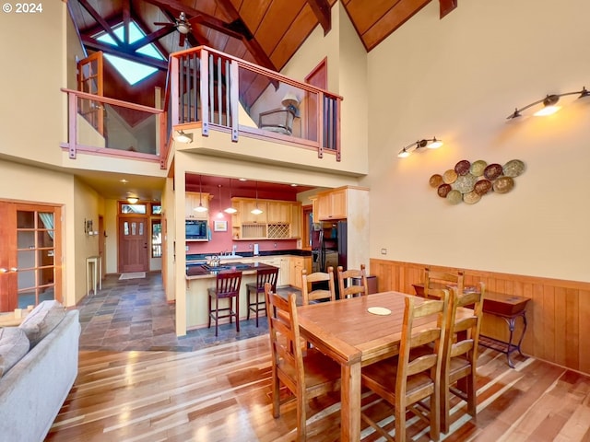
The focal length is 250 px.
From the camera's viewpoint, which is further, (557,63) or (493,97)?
(493,97)

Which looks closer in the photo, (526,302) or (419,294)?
(526,302)

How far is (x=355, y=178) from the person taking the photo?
514 centimetres

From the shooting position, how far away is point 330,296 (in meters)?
2.73

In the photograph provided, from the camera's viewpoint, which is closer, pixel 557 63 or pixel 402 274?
pixel 557 63

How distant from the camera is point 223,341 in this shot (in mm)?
3354

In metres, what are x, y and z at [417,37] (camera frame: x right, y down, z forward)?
(2.00, -3.01, 4.05)

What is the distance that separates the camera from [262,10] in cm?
550

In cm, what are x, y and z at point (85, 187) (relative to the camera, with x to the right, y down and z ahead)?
(-460, -74, 543)

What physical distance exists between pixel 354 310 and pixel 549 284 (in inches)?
92.7

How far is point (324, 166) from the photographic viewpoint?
4.41 m

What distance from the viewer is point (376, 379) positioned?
177 cm

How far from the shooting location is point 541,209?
2.81m

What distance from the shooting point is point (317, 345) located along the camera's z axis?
5.81 ft

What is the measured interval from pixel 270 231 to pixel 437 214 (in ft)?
13.8

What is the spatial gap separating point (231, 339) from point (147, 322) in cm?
157

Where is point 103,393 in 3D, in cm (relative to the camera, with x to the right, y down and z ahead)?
(-176, 159, 228)

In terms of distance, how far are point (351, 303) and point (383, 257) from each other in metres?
2.39

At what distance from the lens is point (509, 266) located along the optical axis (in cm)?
306

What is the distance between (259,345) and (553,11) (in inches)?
204

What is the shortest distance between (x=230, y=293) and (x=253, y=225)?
3.13m

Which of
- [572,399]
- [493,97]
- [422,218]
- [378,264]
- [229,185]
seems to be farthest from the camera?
[229,185]

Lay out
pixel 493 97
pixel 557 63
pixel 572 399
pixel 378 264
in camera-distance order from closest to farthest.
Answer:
pixel 572 399
pixel 557 63
pixel 493 97
pixel 378 264
